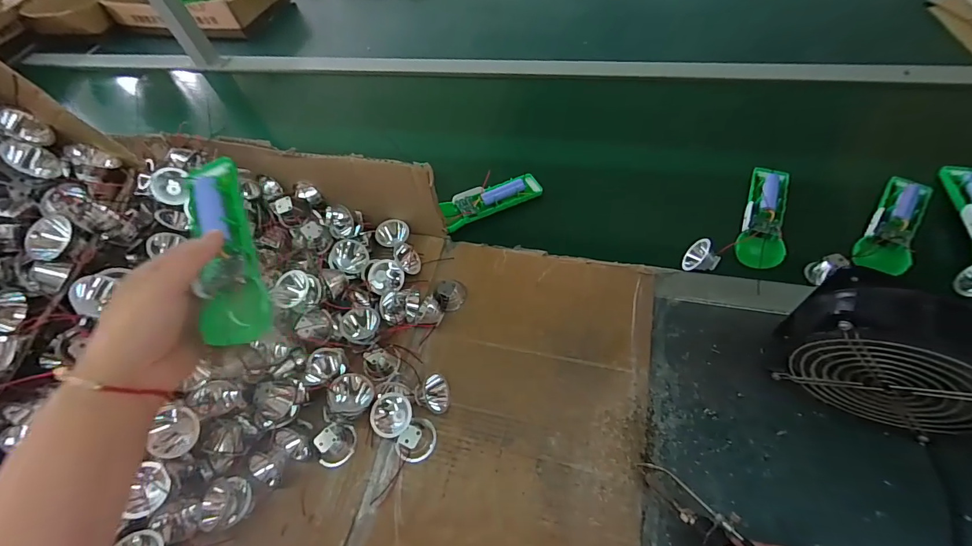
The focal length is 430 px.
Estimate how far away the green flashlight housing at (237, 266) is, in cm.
33.2
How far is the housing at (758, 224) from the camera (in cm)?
52.4
